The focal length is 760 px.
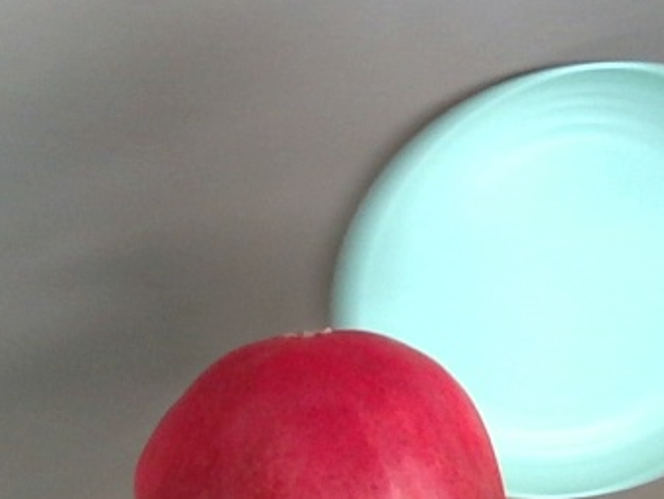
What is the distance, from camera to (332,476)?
124mm

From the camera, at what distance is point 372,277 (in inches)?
13.83

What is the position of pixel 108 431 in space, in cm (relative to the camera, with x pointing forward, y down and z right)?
(39.2, 9.4, -11.5)

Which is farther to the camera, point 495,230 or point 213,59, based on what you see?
point 495,230

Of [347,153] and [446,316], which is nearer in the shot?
[347,153]

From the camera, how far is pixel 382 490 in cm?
12.4

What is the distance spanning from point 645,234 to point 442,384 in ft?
0.80

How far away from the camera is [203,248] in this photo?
14.03 inches

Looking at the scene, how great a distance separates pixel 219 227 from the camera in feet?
1.16

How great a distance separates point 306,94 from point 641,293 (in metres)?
0.19

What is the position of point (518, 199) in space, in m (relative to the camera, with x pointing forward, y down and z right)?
(0.344, -0.023, 0.086)

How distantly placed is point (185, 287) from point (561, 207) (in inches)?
7.13

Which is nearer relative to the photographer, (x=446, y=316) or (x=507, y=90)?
(x=507, y=90)

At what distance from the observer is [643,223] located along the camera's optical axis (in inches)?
13.74

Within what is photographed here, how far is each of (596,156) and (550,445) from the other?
15.3 cm

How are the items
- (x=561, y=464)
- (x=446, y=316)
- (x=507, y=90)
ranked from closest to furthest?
1. (x=507, y=90)
2. (x=446, y=316)
3. (x=561, y=464)

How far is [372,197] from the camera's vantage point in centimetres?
34.4

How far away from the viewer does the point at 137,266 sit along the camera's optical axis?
0.36 m

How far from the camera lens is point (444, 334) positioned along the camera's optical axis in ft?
1.21

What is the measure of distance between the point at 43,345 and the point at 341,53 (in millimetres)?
201

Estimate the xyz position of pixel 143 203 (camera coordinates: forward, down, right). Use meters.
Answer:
(0.348, -0.021, -0.085)

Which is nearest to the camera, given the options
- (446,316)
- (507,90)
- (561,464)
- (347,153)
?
(507,90)
